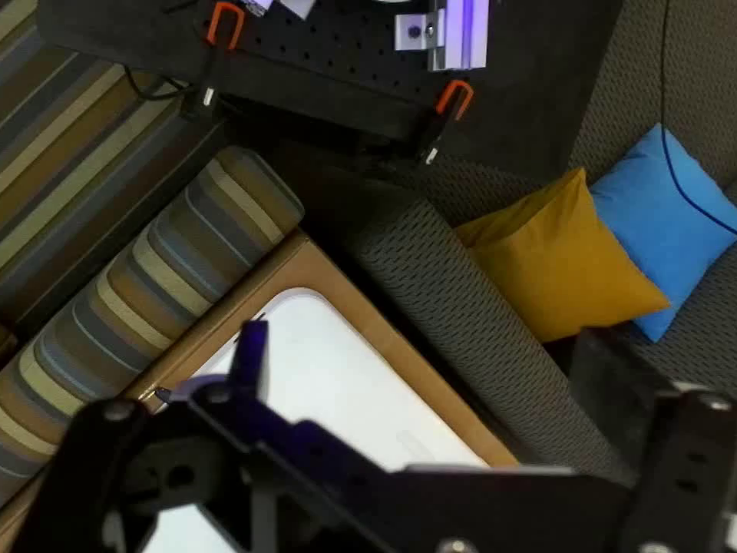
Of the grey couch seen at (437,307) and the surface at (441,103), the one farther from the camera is the grey couch seen at (437,307).
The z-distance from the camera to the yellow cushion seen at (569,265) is 90.4 cm.
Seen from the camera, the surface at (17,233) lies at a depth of 80.5 cm.
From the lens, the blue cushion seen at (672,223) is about 97.2 cm away.
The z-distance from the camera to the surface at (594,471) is 99.6 cm.
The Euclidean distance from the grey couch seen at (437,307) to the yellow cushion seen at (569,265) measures 23.5 cm.
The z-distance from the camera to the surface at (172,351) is 74.8 cm.
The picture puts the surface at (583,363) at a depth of 16.0 cm.
